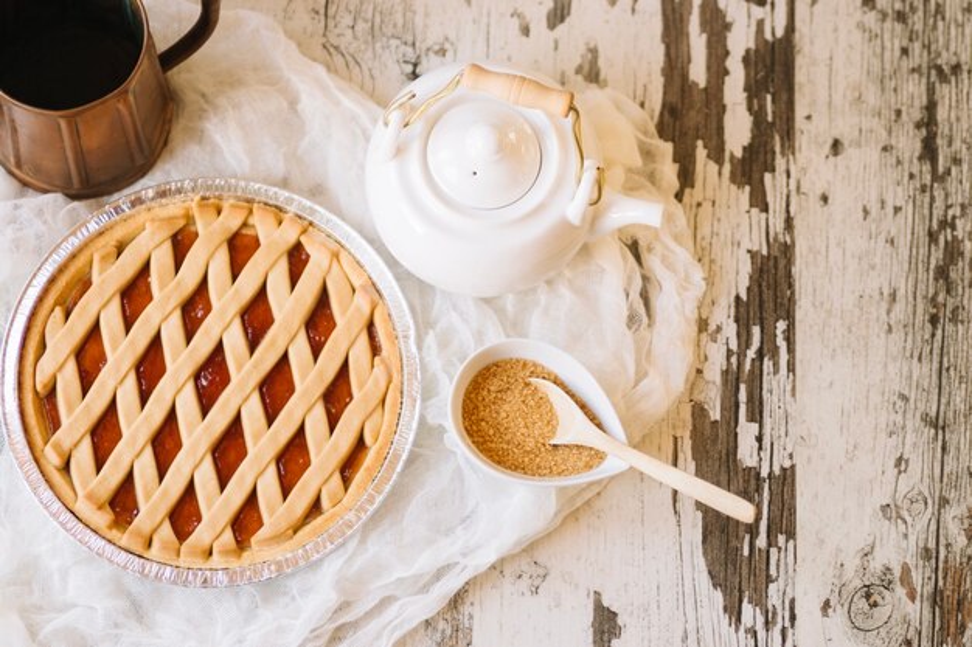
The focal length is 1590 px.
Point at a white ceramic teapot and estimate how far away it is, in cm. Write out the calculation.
Position in the image: (491, 182)
Edges: (370, 151), (659, 222)
Size in pixels = sqrt((659 - 370)^2 + (222 - 151)^2) = 298 px
Real size ≈ 15.9 cm
Distance from the camera = focal length * real size / size in pixels = 1590 * 15.9 / 298 = 84.8 cm
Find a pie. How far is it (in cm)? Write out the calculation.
Position in the image: (208, 384)
Edges: (22, 399), (398, 365)
Size in pixels = sqrt((398 - 22)^2 + (399 - 365)^2) = 378 px
Real size ≈ 21.3 cm
Distance from the camera = focal length * real size / size in pixels = 1590 * 21.3 / 378 = 89.6 cm
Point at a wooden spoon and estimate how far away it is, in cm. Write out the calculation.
Position in the image: (635, 458)
Edges: (530, 380), (752, 520)
Size in pixels = sqrt((752 - 530)^2 + (520 - 380)^2) = 262 px
Real size ≈ 14.7 cm
Distance from the camera = focal length * real size / size in pixels = 1590 * 14.7 / 262 = 89.2 cm
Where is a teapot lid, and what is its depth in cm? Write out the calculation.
Position in the image: (483, 154)
Edges: (430, 132), (536, 177)
Size in pixels = sqrt((536 - 430)^2 + (177 - 132)^2) = 115 px
Real size ≈ 6.0 cm
Distance from the camera = focal length * real size / size in pixels = 1590 * 6.0 / 115 = 83.0 cm
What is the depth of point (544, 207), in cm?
84.8
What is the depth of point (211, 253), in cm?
90.9
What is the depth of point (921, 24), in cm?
100.3
